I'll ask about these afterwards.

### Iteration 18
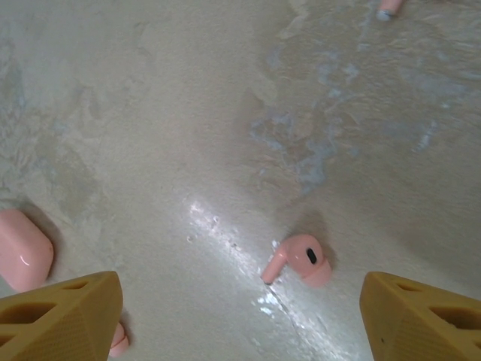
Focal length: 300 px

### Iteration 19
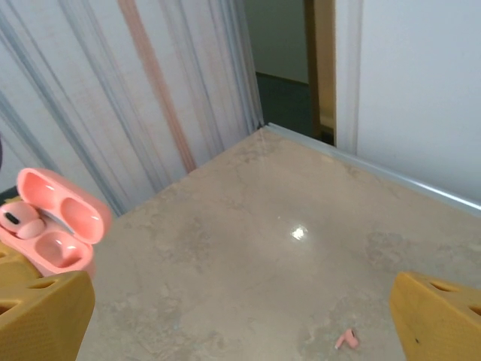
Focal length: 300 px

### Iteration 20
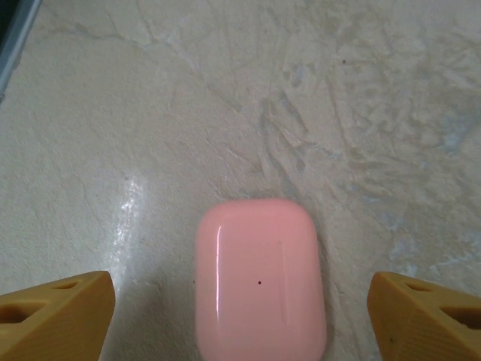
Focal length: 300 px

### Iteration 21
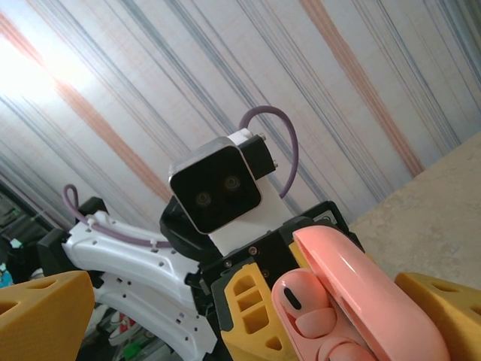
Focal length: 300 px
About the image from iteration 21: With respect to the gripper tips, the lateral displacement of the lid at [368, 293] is 33 mm to the right.
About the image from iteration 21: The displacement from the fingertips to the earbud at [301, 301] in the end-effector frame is 20 mm to the right, 6 mm down and 1 mm back.
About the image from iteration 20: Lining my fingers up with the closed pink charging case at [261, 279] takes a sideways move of 7 mm to the right.
